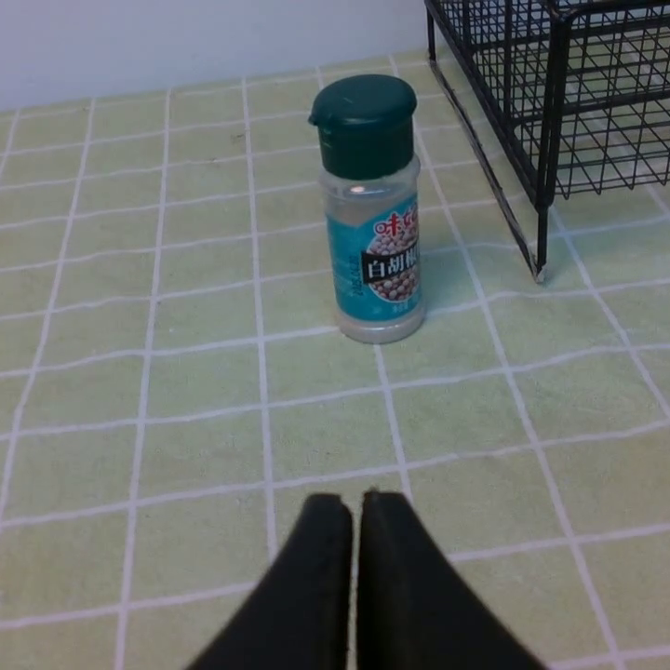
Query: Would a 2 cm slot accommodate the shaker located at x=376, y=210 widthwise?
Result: no
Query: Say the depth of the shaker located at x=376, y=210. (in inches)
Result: approximately 11.9 in
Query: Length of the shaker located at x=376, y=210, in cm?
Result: approximately 10.7 cm
